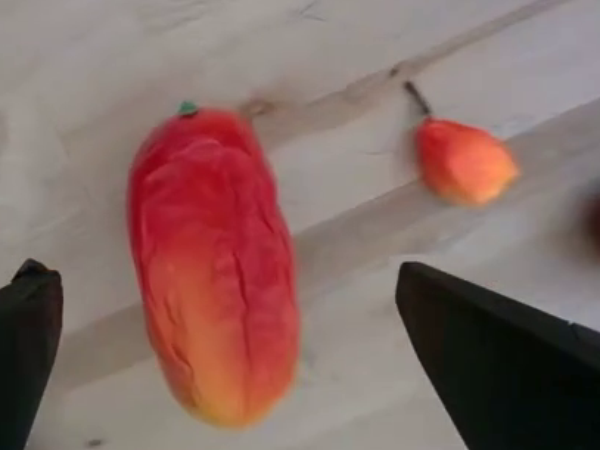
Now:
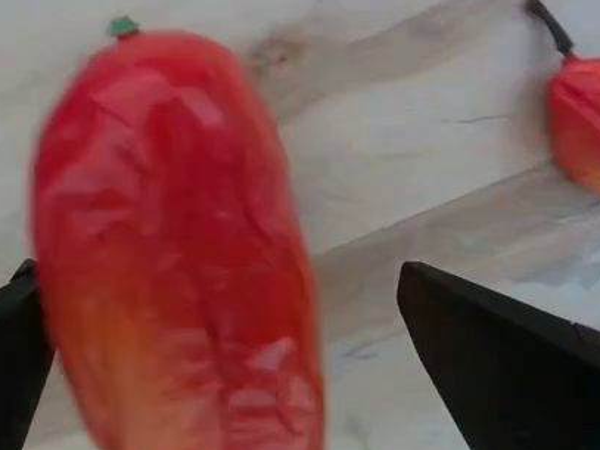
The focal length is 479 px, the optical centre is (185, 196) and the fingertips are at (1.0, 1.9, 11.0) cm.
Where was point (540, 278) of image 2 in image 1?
[417, 250]
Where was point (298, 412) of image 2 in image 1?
[288, 325]
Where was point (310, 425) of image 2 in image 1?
[293, 334]
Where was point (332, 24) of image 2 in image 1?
[293, 91]
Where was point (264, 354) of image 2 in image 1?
[269, 292]
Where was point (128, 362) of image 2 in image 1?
[192, 300]
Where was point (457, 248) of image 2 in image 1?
[370, 232]
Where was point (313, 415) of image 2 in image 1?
[295, 328]
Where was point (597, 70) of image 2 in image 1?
[442, 127]
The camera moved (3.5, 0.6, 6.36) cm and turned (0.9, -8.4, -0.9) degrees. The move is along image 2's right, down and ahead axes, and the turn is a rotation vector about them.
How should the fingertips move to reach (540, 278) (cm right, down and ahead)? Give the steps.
Same point in image 1: (417, 250)
Lens distortion: small
With the camera's turn undone = (417, 250) rotated by (-0.9, 8.4, 0.9) degrees = (511, 267)
Disparity in x = 511 - 540 = -29 px
Pixels from centre = 511 - 185 = 326 px
Depth = (focal length * move right - pixels from centre * move ahead) / disparity = (479 * 3.5 - 326 * 6.36) / (-29) = (1676.5 - 2073.36) / (-29) = -396.86 / (-29) = 13.7 cm
Right of the camera ~ 10.3 cm
Down from the camera ~ 2.4 cm
From the fingertips = (right, down, depth) - fingertips = (10.3, 2.4, 13.7) - (1.0, 1.9, 11.0) = (9.3, 0.5, 2.7) cm
Would closing now pinch that exact spot? no
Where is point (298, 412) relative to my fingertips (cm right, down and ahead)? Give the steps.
Same point in image 1: (288, 325)
Lens distortion: small
With the camera's turn undone = (288, 325) rotated by (-0.9, 8.4, 0.9) degrees = (363, 341)
Disparity in y = 341 - 412 = -71 px
Pixels from centre = 341 - 196 = 145 px
Depth = (focal length * move down - pixels from centre * move ahead) / disparity = (479 * 0.6 - 145 * 6.36) / (-71) = (287.4 - 922.2) / (-71) = -634.8 / (-71) = 8.9 cm
Right of the camera = (x - centre x) * depth / focal length = (298 - 185) * 8.9 / 479 = 2.1 cm
Down from the camera = (y - centre y) * depth / focal length = (412 - 196) * 8.9 / 479 = 4.0 cm
From the fingertips = (right, down, depth) - fingertips = (2.1, 4.0, 8.9) - (1.0, 1.9, 11.0) = (1.1, 2.1, -2.1) cm
Would closing now pinch that exact spot? maybe
